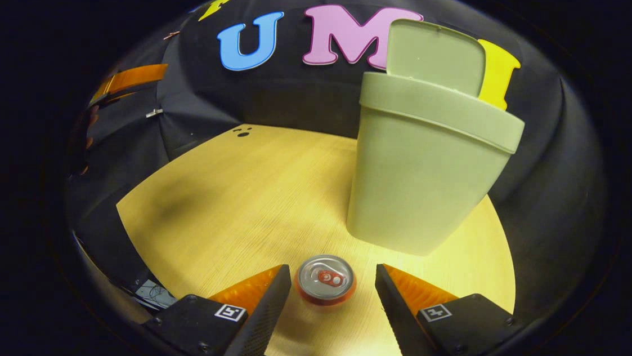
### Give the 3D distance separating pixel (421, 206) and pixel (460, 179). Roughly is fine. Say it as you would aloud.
Seven centimetres

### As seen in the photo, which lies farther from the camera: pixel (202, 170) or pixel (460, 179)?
Pixel (202, 170)

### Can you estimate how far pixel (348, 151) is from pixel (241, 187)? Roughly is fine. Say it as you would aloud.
Thirty-five centimetres

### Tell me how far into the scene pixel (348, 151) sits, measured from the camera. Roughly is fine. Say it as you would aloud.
Fifty-seven centimetres

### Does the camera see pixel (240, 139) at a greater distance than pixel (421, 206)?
Yes

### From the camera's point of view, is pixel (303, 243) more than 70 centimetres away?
No

